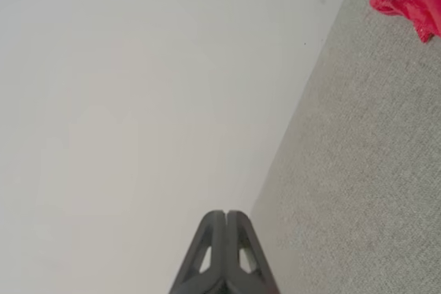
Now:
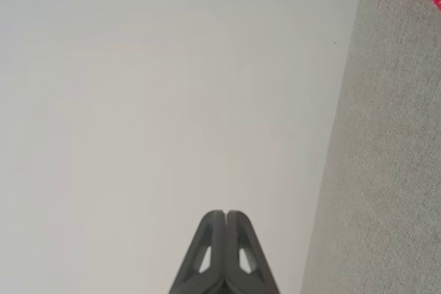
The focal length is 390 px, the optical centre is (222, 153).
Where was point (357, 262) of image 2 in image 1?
[289, 256]
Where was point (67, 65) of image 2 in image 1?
[30, 2]
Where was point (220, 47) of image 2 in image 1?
[194, 21]
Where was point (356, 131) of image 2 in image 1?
[313, 133]
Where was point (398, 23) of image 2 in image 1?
[375, 40]
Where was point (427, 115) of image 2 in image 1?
[385, 132]
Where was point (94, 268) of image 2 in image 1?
[20, 219]
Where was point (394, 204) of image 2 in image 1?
[336, 208]
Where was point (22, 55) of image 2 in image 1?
out of view
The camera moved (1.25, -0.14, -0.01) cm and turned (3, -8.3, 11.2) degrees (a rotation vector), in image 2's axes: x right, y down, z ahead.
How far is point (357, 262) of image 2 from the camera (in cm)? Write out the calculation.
In image 1: (289, 256)
Lens distortion: small
Corrected for the turn = (289, 256) rotated by (-3, 8.3, -11.2) degrees = (372, 261)
Disparity in x = 372 − 357 = 15 px
Pixels from centre = 372 − 222 = 150 px
Depth = (focal length × move right − pixels from centre × move ahead) / disparity = (390 × 1.25 − 150 × (-0.01)) / 15 = (487.5 − (-1.5)) / 15 = 489 / 15 = 32.6 cm
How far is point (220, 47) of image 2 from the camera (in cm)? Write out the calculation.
In image 1: (194, 21)
Lens distortion: small
Corrected for the turn = (194, 21) rotated by (-3, 8.3, -11.2) degrees = (228, 46)
Disparity in x = 228 − 220 = 8 px, too small to triangulate
Depth ≈ 58.3 cm
